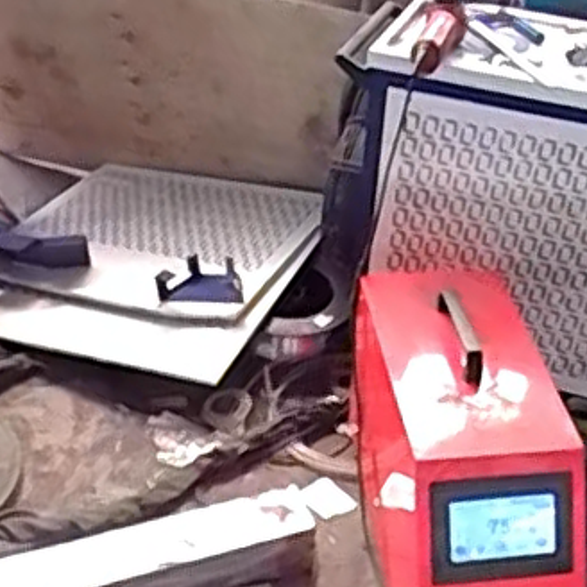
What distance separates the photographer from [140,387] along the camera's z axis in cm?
199.7

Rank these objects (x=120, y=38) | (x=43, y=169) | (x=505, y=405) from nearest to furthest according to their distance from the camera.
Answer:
(x=505, y=405)
(x=120, y=38)
(x=43, y=169)

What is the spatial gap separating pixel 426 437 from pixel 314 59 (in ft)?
3.225

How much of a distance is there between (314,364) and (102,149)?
87.3cm

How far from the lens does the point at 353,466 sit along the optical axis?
6.120 feet

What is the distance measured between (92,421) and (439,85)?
2.960 feet

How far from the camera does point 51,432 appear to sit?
1923mm

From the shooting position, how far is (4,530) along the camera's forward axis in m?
1.651

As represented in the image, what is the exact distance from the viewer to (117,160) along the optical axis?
8.342 feet

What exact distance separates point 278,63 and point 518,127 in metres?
0.716

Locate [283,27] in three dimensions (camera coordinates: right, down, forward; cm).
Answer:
(-2.1, -57.9, 218.2)

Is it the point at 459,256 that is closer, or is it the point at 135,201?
the point at 459,256

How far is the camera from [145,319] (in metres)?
2.050

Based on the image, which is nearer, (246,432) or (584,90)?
(584,90)

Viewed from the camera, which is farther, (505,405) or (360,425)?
(360,425)

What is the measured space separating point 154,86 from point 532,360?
1193mm

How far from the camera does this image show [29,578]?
5.064 feet

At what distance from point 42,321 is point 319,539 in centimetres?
77.0

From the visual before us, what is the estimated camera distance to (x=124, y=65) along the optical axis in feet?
7.857

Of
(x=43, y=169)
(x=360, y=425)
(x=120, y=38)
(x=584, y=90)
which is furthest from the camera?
(x=43, y=169)

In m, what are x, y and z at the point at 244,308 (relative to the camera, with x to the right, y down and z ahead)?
(-0.099, 0.031, 2.048)

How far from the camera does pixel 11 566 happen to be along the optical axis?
5.080 feet

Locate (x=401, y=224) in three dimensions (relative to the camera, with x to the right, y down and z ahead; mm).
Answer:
(205, -131, 1896)
